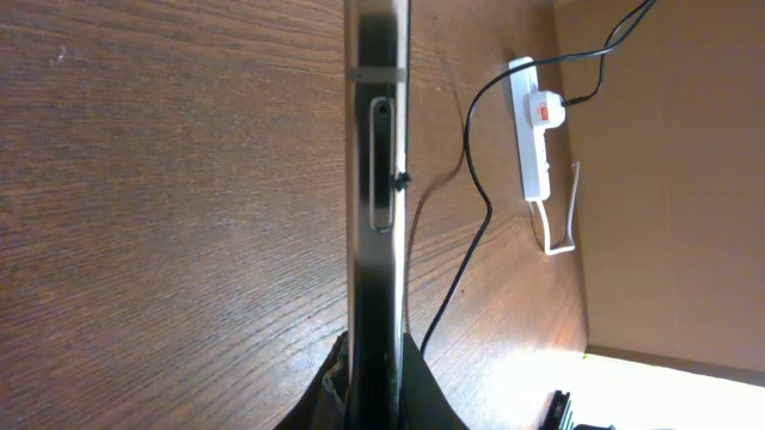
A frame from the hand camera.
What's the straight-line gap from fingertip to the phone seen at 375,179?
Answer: The fingertips are 5.2 cm from the phone seen at 375,179.
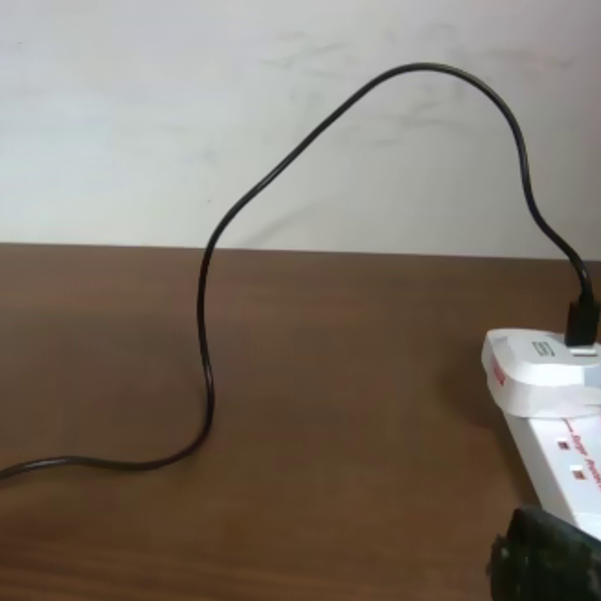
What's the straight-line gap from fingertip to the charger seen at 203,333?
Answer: The fingertips are 38.6 cm from the charger seen at 203,333.
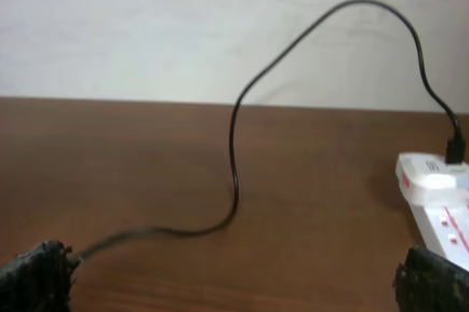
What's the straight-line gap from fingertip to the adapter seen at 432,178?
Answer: The fingertips are 30.3 cm from the adapter seen at 432,178.
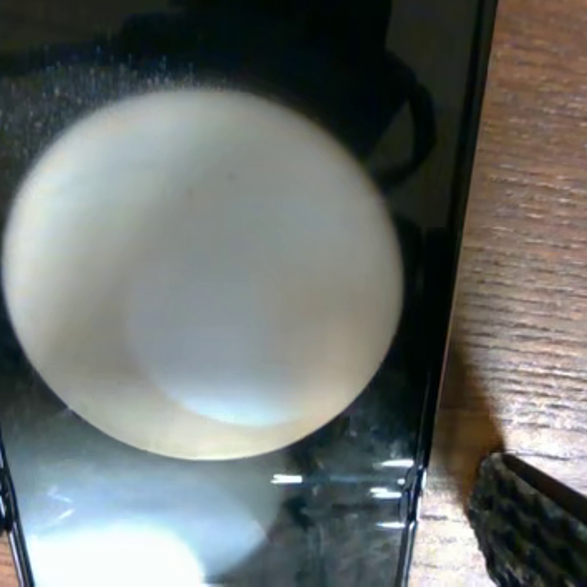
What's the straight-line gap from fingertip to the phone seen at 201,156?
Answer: The fingertips are 5.7 cm from the phone seen at 201,156.
